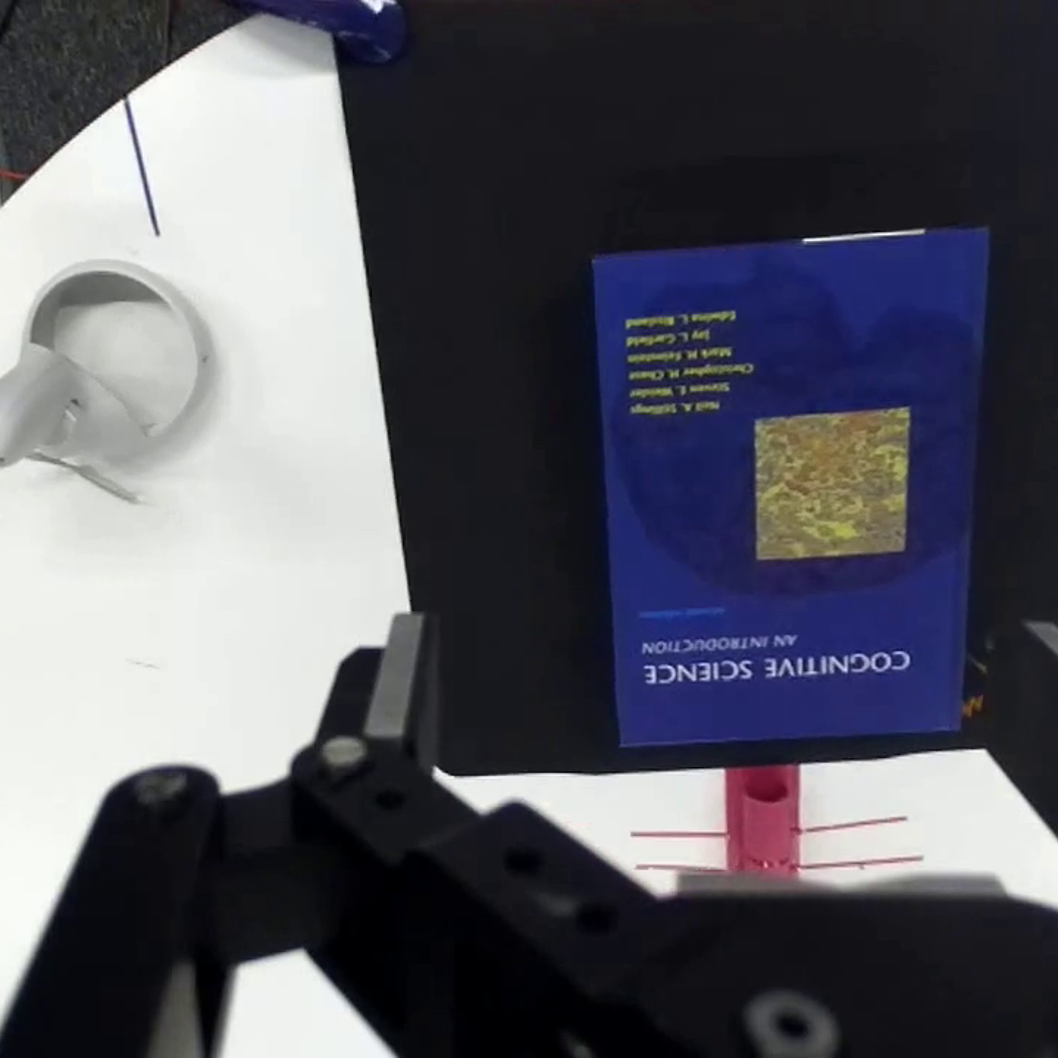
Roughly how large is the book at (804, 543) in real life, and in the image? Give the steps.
Physical size ≈ 25.8 cm
Endpoints: (789, 242), (814, 737)
Size in pixels = √((814 − 789)² + (737 − 242)²) = 496 px
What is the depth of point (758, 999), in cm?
7.3
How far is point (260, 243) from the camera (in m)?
0.508
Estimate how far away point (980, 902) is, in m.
0.086
